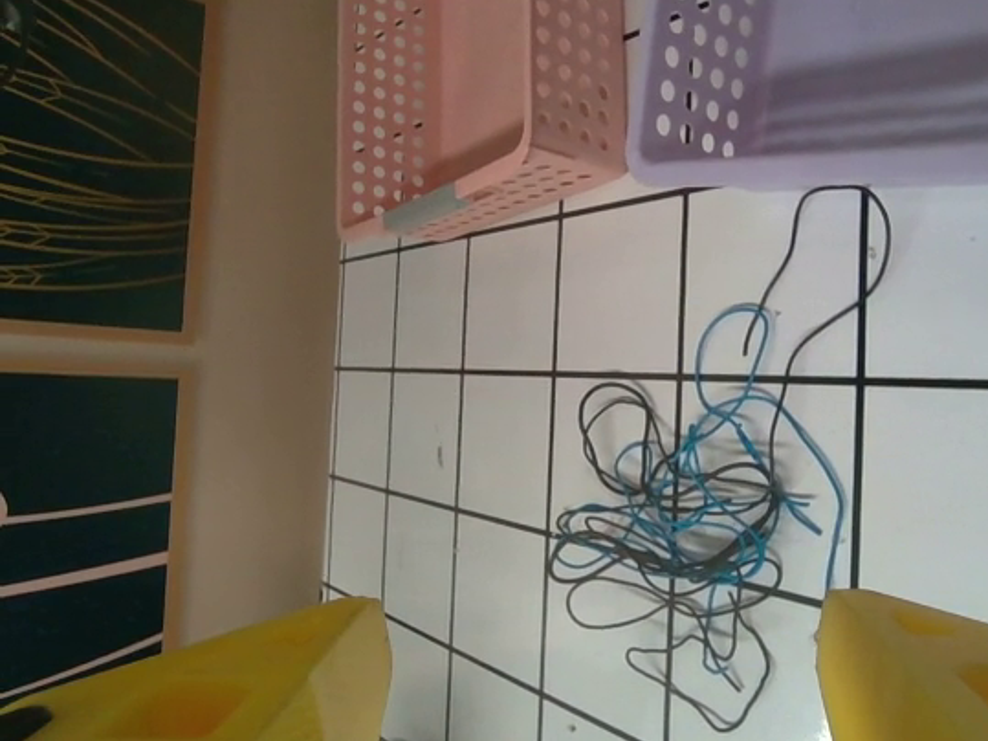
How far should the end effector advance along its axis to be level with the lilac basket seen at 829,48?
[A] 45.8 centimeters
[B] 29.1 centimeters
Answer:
[B]
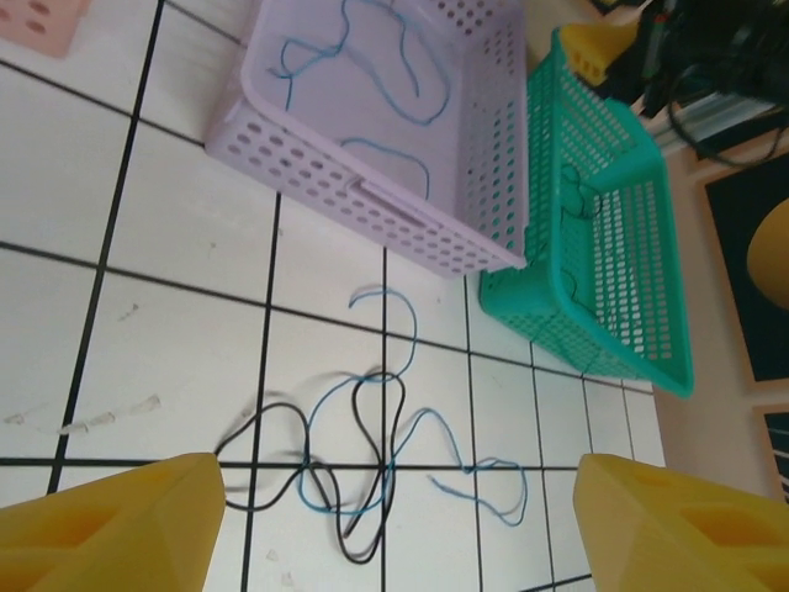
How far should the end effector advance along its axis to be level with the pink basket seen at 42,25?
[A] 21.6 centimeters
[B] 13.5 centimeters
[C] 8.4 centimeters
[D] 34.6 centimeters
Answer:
[A]
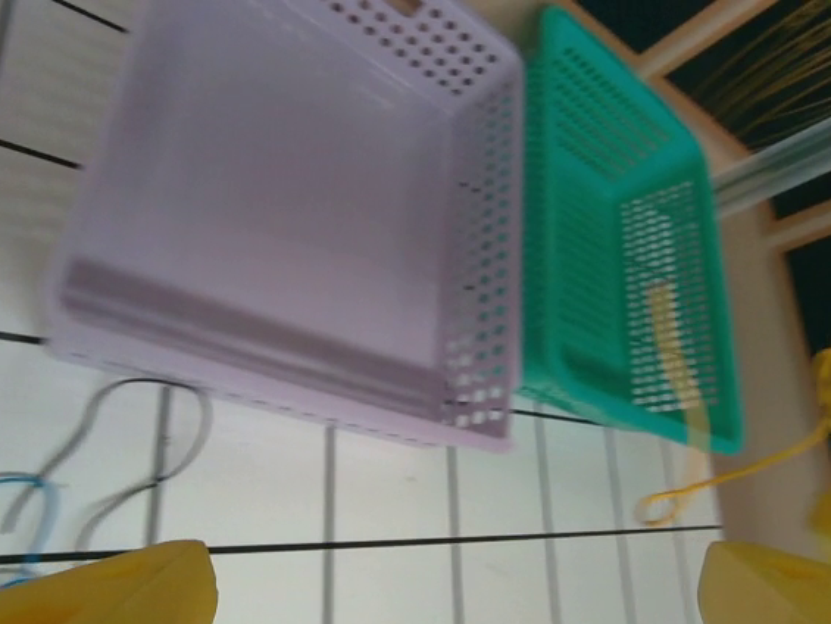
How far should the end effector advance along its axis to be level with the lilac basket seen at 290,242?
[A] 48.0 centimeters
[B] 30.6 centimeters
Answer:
[B]
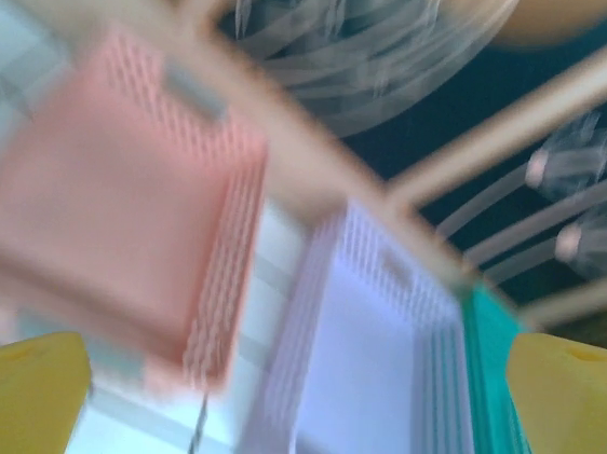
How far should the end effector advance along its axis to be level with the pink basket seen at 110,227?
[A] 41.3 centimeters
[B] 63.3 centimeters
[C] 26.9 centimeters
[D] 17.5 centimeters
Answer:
[C]
